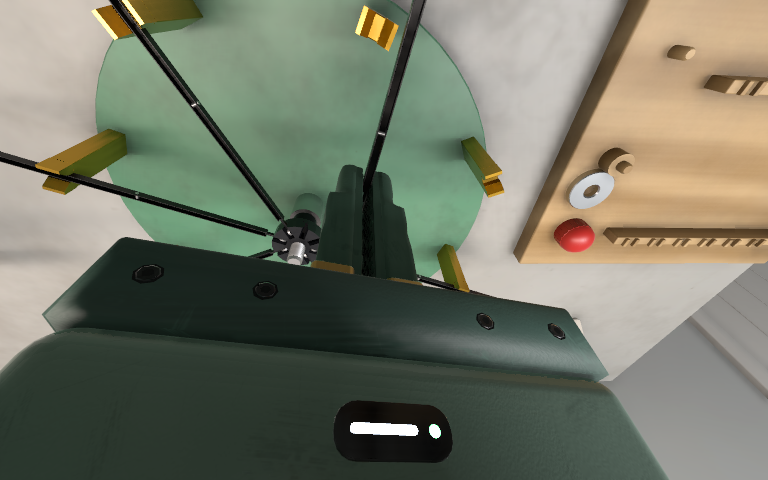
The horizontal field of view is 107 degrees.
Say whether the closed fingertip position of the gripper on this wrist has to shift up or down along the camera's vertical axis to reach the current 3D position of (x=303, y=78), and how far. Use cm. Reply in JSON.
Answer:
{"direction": "up", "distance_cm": 7.5}

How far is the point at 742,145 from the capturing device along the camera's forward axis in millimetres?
221

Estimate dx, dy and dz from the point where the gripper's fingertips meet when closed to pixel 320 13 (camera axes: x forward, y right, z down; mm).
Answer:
(13, -25, -100)

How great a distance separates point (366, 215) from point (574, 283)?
33.0 cm

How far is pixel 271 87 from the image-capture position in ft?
0.608

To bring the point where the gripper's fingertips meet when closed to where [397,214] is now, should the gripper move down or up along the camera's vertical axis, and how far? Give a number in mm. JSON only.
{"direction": "down", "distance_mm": 18}

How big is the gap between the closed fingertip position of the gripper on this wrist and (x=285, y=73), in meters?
0.097

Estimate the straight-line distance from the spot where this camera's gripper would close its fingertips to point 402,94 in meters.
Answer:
0.085

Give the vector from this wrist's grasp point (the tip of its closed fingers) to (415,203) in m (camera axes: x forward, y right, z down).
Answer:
(0.099, 0.039, -0.003)

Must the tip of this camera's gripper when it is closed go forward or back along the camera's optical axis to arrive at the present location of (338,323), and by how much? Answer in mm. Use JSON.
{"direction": "back", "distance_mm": 93}

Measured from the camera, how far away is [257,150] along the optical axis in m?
0.211

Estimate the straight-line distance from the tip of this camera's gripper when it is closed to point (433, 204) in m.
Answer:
0.114

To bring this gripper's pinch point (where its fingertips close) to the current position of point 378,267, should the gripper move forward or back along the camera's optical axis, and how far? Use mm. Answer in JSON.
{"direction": "back", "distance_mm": 58}

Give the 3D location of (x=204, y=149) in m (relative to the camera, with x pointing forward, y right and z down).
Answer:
(0.209, -0.131, -0.066)

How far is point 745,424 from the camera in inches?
20.00

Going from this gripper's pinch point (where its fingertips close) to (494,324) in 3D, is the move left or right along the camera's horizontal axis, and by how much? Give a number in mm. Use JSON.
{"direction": "right", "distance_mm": 38}

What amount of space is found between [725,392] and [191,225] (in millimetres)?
930

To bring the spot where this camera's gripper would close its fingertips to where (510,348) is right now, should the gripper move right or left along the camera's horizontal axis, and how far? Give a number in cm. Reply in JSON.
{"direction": "right", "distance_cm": 4.0}

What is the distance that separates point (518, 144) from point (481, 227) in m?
0.084

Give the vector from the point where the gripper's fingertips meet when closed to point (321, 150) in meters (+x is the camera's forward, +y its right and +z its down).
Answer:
(0.064, -0.036, -0.038)
